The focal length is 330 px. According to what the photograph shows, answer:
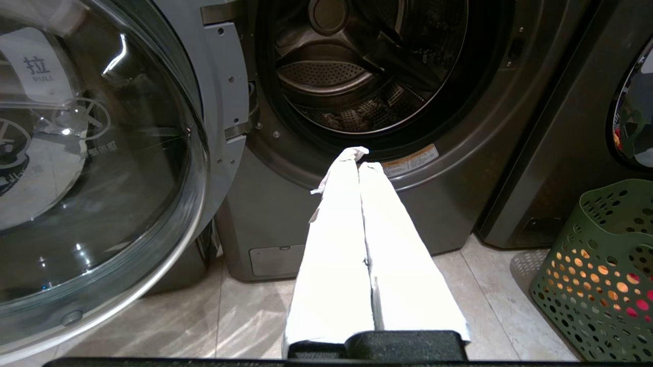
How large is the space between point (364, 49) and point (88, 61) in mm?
800

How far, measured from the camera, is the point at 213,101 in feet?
1.393

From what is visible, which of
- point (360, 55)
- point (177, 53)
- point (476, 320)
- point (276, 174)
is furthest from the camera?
point (360, 55)

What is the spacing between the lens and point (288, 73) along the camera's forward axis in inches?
40.49

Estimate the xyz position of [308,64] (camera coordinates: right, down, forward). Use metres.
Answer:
(-0.057, -0.376, 1.034)

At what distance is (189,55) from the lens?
1.240 feet

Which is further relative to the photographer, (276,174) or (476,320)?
(476,320)

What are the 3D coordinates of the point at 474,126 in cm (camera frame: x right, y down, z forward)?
(30.0, -12.0, 67.5)

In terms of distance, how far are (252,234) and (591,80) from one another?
0.721 m

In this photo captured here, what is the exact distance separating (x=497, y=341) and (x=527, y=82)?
1.861 ft

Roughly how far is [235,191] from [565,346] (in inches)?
31.82

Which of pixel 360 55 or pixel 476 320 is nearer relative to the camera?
pixel 476 320

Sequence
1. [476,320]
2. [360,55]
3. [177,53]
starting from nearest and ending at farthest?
[177,53] < [476,320] < [360,55]

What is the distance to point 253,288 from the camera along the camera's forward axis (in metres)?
0.827

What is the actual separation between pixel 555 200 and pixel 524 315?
29.5 cm

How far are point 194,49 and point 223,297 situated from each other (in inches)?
24.08

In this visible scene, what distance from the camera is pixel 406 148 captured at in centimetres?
68.2

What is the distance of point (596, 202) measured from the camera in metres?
0.739

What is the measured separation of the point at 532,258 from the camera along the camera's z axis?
3.054ft

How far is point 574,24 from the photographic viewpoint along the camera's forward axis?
0.558 metres

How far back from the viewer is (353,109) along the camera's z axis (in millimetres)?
1030

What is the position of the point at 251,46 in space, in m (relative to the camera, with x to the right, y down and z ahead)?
(-0.111, -0.206, 0.493)

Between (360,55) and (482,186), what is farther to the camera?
(360,55)
